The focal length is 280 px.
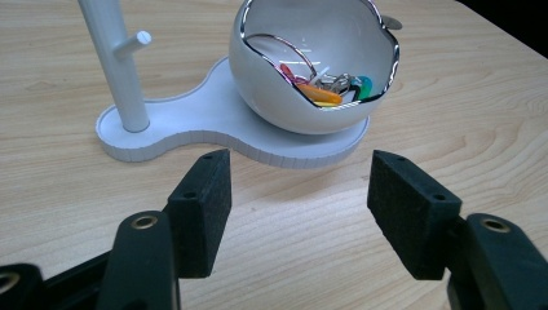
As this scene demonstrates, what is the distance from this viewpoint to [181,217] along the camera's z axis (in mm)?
73

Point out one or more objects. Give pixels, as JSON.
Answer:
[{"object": "bowl", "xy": [317, 71]}, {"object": "small side peg", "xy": [136, 43]}, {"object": "metal ring", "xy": [343, 83]}]
